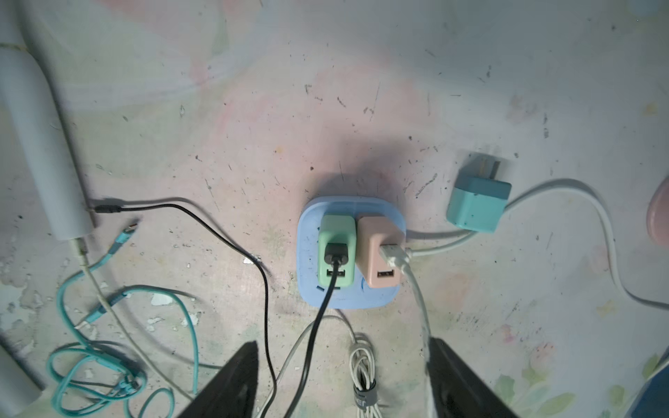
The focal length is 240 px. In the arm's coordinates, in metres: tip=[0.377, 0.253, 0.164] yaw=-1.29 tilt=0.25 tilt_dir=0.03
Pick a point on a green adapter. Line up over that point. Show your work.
Green adapter: at (338, 225)
Where the gripper would land: (333, 279)
Offset right in the image ≈ 0.005 m
Offset up in the image ≈ 0.028 m
Image right, in the arm's axes = (cos(yaw), sin(yaw)) = (cos(-1.29), sin(-1.29)) = (0.277, -0.961)
Image up, in the arm's axes = (-sin(yaw), cos(yaw)) = (0.961, 0.277)
Move = offset right * image right + offset up * image up = 0.005 * (0.277, -0.961) + 0.028 * (0.961, 0.277) = (0.028, 0.003) m
New position = tip + move = (0.377, 0.253) + (0.028, 0.003) = (0.405, 0.256) m
Length of the move = sqrt(0.028^2 + 0.003^2) = 0.028 m
Lined up already (within 0.02 m)? 0.028 >= 0.02, so no
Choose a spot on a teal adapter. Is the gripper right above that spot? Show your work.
Teal adapter: at (479, 198)
Where the gripper would land: (333, 279)
Offset right in the image ≈ 0.133 m
Offset up in the image ≈ 0.041 m
Image right, in the arm's axes = (cos(yaw), sin(yaw)) = (cos(-1.29), sin(-1.29)) = (0.277, -0.961)
Image up, in the arm's axes = (-sin(yaw), cos(yaw)) = (0.961, 0.277)
Move = offset right * image right + offset up * image up = 0.133 * (0.277, -0.961) + 0.041 * (0.961, 0.277) = (0.076, -0.116) m
New position = tip + move = (0.377, 0.253) + (0.076, -0.116) = (0.453, 0.137) m
Length of the move = sqrt(0.076^2 + (-0.116)^2) = 0.139 m
Lined up (within 0.02 m)? 0.139 >= 0.02, so no
